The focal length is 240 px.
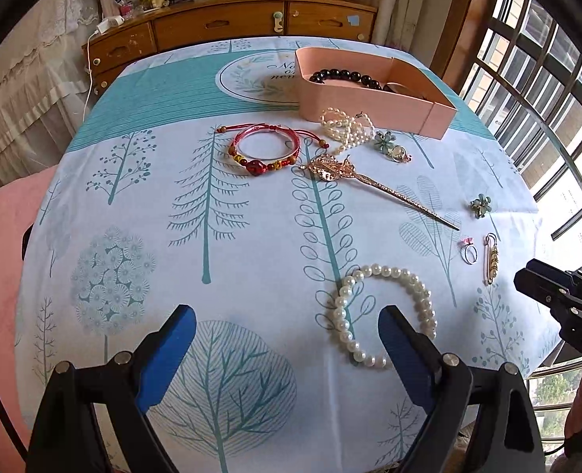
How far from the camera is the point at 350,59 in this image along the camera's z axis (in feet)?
0.867

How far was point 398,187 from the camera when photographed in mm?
195

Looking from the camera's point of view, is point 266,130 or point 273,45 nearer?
point 266,130

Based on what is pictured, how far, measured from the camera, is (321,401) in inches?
4.65

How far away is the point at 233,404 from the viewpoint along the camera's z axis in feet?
0.377

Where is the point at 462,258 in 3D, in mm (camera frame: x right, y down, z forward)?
(145, 17, 167)

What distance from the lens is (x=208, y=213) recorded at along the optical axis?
17.2 centimetres

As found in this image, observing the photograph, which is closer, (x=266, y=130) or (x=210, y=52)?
(x=266, y=130)

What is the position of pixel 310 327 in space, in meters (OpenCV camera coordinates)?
(0.012, 0.055, 0.140)

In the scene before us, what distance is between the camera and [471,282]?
6.17 inches

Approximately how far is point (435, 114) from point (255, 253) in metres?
0.241

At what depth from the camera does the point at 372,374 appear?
12.6cm

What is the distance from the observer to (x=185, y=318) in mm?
100

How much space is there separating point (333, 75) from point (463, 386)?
0.351 metres

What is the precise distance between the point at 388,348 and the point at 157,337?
101mm

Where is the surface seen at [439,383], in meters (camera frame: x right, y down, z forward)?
(0.050, 0.049, 0.059)

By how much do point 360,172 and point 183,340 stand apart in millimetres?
183

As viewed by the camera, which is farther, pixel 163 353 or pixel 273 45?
pixel 273 45

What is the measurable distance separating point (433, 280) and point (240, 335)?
0.142 metres

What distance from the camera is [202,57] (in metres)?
0.329

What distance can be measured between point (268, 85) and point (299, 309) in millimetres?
273

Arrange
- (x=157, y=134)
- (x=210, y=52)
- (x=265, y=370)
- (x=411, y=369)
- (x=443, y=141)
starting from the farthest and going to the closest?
1. (x=210, y=52)
2. (x=443, y=141)
3. (x=157, y=134)
4. (x=265, y=370)
5. (x=411, y=369)

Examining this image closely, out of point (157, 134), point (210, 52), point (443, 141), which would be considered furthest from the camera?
point (210, 52)
